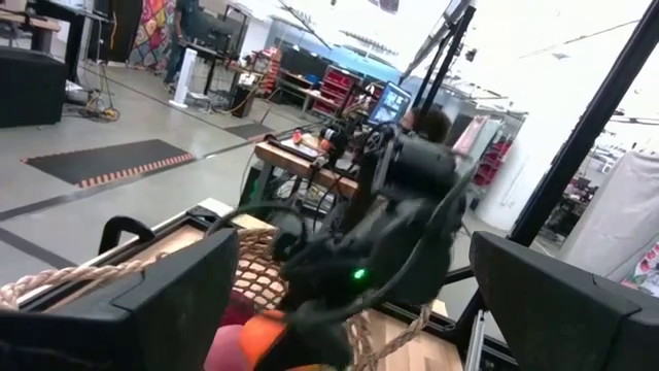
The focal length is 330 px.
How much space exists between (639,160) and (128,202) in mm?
4190

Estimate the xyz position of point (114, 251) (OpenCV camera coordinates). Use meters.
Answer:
(-0.418, 0.122, 0.637)

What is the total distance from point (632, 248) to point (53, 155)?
457.5cm

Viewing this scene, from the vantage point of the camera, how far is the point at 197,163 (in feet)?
11.909

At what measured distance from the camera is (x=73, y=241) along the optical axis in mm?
1873

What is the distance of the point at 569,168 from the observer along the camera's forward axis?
0.672m

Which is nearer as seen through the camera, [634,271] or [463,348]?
[463,348]

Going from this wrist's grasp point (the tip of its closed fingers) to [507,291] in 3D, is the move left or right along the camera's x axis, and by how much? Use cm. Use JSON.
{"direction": "right", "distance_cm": 3.7}

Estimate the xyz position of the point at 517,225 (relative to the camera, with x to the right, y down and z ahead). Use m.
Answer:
(0.409, 0.081, 0.730)

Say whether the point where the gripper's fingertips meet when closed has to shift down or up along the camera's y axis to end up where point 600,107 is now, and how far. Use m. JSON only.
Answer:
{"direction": "up", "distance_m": 0.174}

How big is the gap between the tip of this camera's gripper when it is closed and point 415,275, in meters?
0.228

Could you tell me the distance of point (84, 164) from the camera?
2690 millimetres

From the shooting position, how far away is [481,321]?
77.0 centimetres

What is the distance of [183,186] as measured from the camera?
3.030 m

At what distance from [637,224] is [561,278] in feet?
11.266

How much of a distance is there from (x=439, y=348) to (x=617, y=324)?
32.01 inches

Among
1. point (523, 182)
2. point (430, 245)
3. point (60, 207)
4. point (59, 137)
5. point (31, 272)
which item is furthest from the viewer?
point (523, 182)

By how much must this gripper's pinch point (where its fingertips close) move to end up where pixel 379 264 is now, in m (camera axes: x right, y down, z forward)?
(0.036, 0.054, 0.212)

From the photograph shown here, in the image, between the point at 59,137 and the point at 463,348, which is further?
the point at 59,137

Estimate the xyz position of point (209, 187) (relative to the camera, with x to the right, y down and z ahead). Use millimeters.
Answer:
(-1180, -13, 3216)

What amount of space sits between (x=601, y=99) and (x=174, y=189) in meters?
2.967

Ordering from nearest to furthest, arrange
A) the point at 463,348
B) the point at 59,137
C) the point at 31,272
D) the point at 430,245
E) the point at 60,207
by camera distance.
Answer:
the point at 430,245
the point at 463,348
the point at 31,272
the point at 60,207
the point at 59,137

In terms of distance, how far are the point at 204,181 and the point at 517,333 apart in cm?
344.2

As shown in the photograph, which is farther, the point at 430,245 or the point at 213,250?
the point at 430,245

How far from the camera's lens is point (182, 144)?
155.12 inches

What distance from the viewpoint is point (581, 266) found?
2.895 meters

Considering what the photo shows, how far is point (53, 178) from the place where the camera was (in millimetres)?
2344
